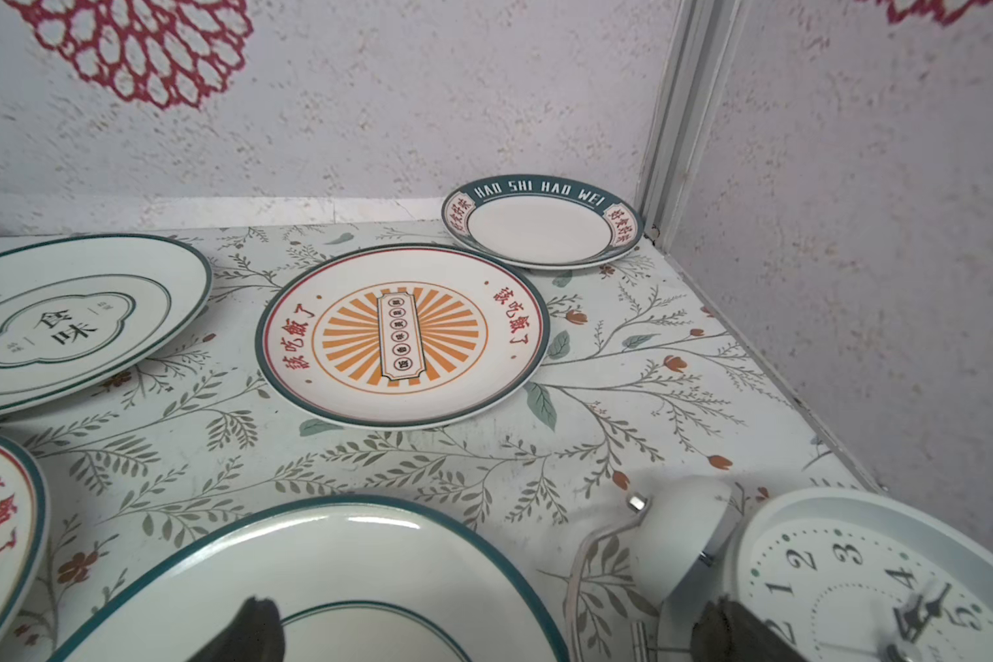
In normalised coordinates running from -1 at the right edge to +1 at the left edge, is the white alarm clock's horizontal coordinate negative or positive? Answer: negative
Is the white alarm clock lost if only the right half of the frame is kept? Answer: no
